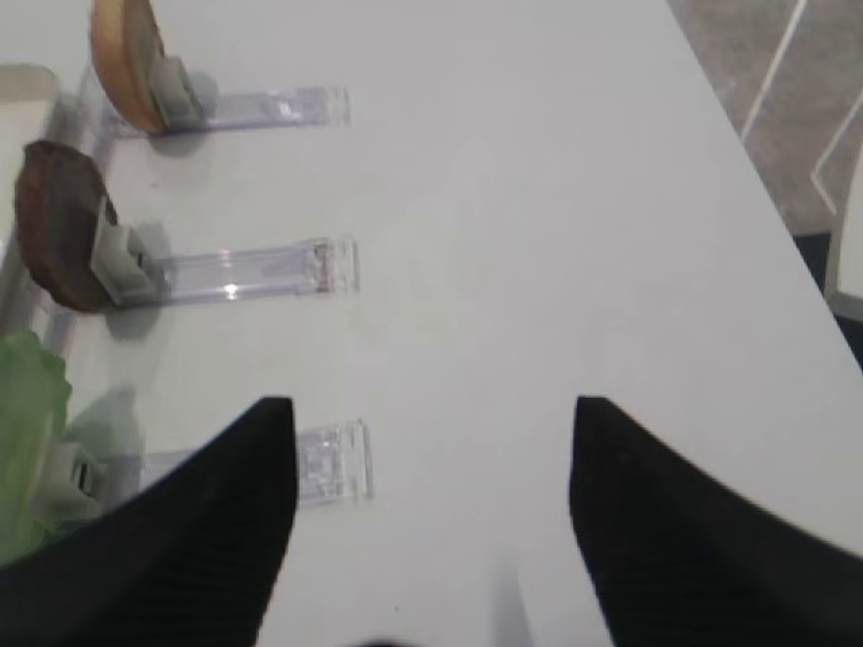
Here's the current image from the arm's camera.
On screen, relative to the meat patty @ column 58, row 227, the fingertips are lower.
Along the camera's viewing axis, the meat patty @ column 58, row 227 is 31.3 centimetres out.
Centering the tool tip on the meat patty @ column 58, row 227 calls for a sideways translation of 17.6 centimetres to the left.
